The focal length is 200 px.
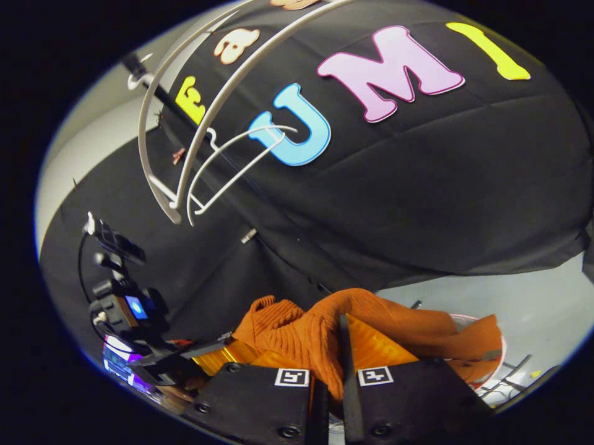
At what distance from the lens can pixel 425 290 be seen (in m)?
1.015

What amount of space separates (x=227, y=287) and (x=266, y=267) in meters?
0.288

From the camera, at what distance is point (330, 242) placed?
41.59 inches

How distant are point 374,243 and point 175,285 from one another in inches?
48.85

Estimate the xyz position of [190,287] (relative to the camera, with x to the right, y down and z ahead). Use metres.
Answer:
(-0.698, 0.448, 1.066)

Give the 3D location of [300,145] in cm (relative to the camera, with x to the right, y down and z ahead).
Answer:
(0.4, -34.2, 72.3)

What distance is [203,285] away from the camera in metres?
1.077

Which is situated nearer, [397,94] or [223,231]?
[397,94]

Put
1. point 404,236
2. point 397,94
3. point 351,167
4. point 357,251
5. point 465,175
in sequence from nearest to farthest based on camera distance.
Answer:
1. point 397,94
2. point 465,175
3. point 351,167
4. point 404,236
5. point 357,251

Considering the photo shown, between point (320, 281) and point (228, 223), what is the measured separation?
0.688 metres

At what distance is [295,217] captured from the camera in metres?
1.027

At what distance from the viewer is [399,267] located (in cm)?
105.1

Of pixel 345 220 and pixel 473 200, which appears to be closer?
pixel 473 200

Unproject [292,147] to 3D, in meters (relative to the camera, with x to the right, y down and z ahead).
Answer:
(-0.025, -0.342, 0.745)

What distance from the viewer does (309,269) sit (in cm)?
113.9

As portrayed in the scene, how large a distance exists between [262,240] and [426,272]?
104.0cm

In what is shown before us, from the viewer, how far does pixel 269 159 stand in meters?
0.840

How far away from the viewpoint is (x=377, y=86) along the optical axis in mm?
422

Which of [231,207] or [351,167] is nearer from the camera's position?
[351,167]

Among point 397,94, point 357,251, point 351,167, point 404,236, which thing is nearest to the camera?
point 397,94

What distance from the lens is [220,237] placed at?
1081 mm

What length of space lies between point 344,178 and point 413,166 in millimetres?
271

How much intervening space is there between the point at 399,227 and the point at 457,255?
14.72 inches
